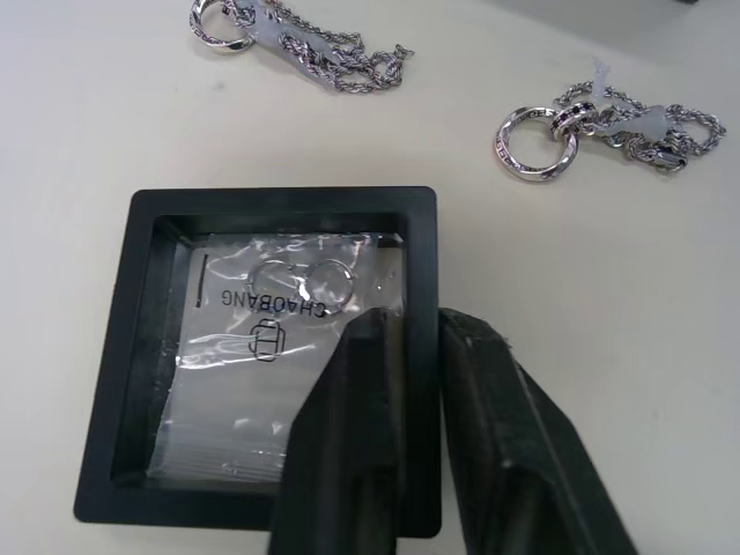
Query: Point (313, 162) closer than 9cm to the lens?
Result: No
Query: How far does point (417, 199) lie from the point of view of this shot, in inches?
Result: 3.8
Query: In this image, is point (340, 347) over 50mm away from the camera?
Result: Yes
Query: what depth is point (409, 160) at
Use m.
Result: 0.123
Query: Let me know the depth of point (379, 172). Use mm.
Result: 123
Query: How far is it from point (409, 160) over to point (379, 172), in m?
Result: 0.009
